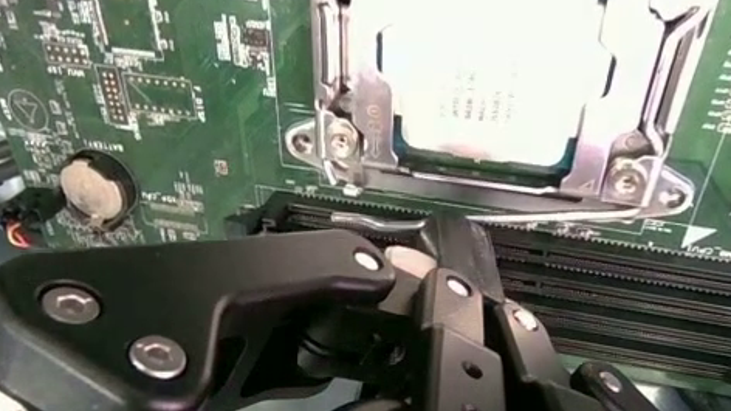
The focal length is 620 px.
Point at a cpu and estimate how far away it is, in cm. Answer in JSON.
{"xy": [496, 64], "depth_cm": 13.3}
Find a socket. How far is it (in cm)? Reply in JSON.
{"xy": [327, 64], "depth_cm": 14.3}
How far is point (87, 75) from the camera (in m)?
0.166
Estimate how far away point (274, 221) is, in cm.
16.4
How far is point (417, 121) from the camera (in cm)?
14.5
